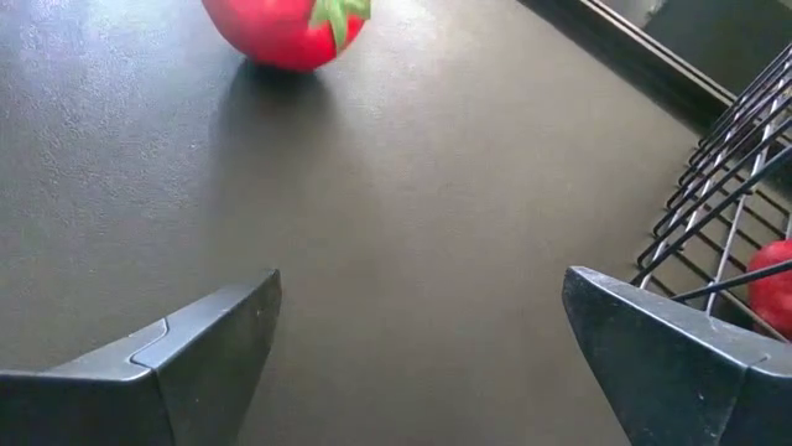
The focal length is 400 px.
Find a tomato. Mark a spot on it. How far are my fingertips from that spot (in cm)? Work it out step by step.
Where the fingertips would meet: at (433, 288), depth ~ 10.9 cm
Tomato: at (292, 35), depth ~ 14.5 cm
Forward = object depth - fingertip depth = 14.5 - 10.9 = 3.6 cm
Right of the fingertips ~ -4.7 cm
Down from the fingertips ~ -8.5 cm
Straight-line distance = sqrt(forward**2 + right**2 + down**2) = sqrt(3.6**2 + (-4.7)**2 + (-8.5)**2) = 10.4 cm
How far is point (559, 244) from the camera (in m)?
0.172
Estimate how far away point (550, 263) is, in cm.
16.4
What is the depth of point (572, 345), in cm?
14.6
